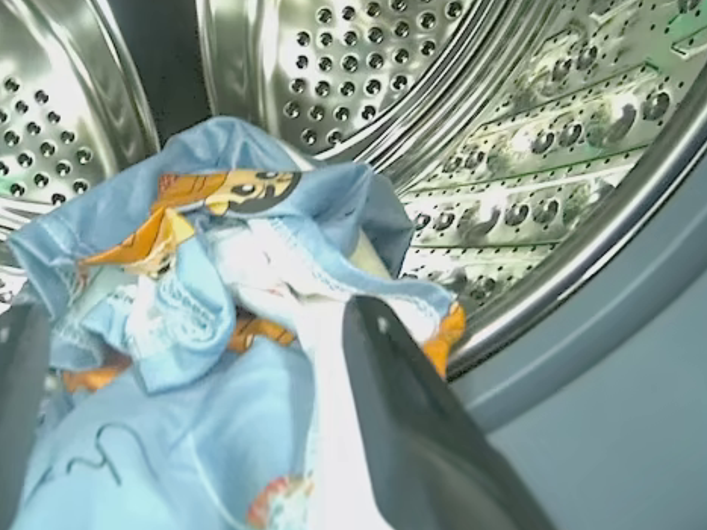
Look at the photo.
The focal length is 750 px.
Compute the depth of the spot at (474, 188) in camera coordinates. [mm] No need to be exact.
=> ~422 mm
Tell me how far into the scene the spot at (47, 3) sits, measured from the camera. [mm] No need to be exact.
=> ~399 mm
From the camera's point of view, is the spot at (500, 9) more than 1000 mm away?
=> no
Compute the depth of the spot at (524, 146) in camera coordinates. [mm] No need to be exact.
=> ~408 mm
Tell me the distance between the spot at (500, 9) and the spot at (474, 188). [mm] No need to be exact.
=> ~116 mm
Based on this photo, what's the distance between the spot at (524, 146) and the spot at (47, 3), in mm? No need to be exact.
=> ~276 mm
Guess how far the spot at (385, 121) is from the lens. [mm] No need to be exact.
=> ~470 mm
